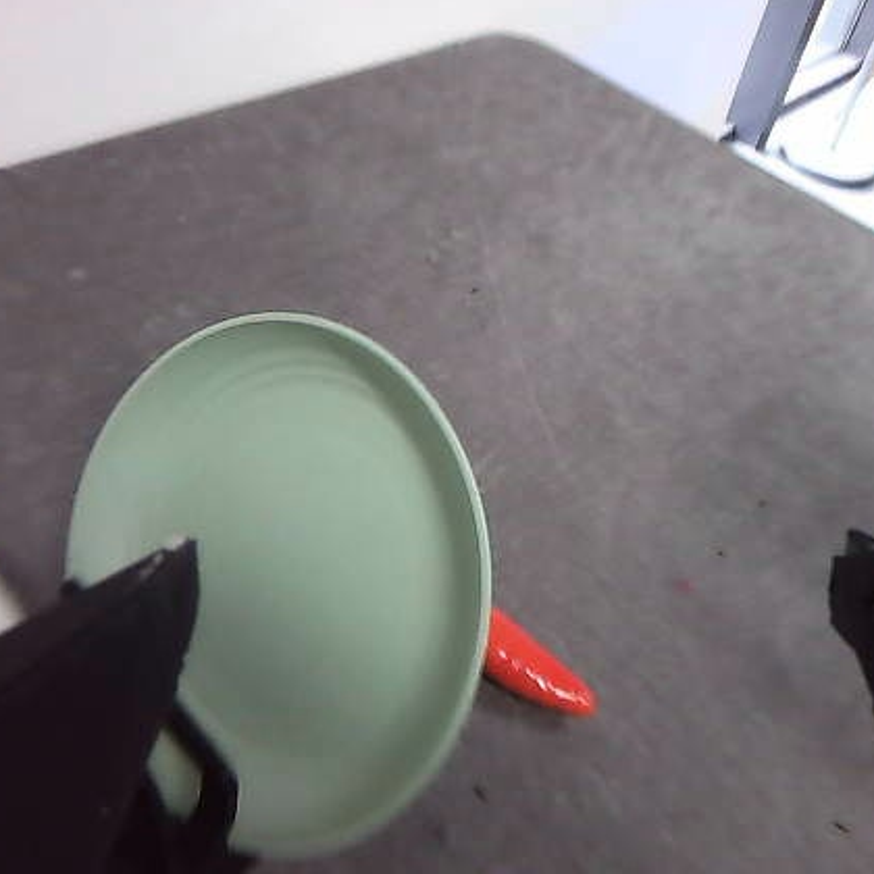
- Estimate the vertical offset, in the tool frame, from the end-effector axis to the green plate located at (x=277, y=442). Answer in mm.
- Down by 92 mm
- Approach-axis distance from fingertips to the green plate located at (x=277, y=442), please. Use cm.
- Around 24.5 cm
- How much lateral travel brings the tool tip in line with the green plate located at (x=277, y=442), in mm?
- Left by 101 mm
